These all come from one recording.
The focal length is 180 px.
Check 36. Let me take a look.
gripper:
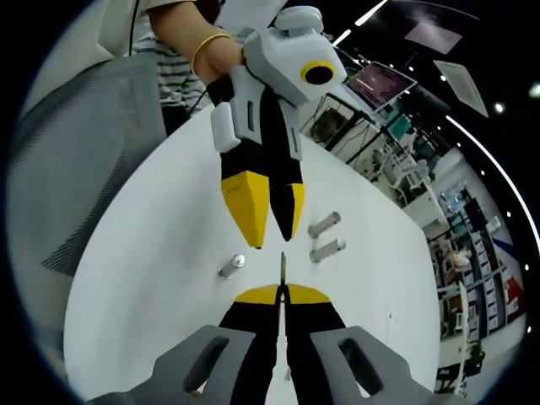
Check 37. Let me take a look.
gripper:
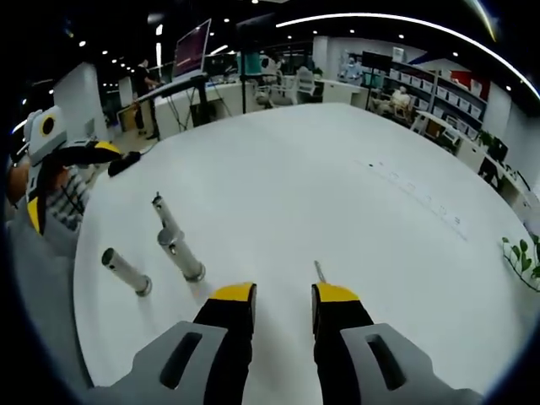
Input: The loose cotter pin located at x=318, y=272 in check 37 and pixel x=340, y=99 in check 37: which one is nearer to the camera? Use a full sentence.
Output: When the loose cotter pin located at x=318, y=272 in check 37 and pixel x=340, y=99 in check 37 are compared by distance to the camera, the closer is the loose cotter pin located at x=318, y=272 in check 37.
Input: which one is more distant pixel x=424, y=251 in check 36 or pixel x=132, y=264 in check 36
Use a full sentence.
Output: From the camera's viewpoint, the farther of pixel x=424, y=251 in check 36 and pixel x=132, y=264 in check 36 is pixel x=424, y=251 in check 36.
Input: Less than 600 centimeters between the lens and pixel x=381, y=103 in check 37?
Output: yes
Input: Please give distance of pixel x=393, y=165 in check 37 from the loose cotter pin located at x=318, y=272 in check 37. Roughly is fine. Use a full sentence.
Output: Between pixel x=393, y=165 in check 37 and the loose cotter pin located at x=318, y=272 in check 37, the distance is 32 centimeters.
